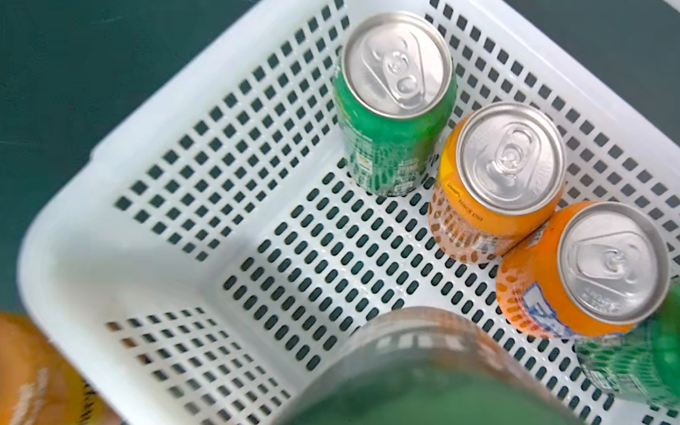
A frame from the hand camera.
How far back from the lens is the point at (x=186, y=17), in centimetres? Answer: 39.0 cm.
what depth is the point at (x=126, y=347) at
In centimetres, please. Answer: 21.3 cm.
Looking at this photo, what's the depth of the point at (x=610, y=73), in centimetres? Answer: 35.5 cm.
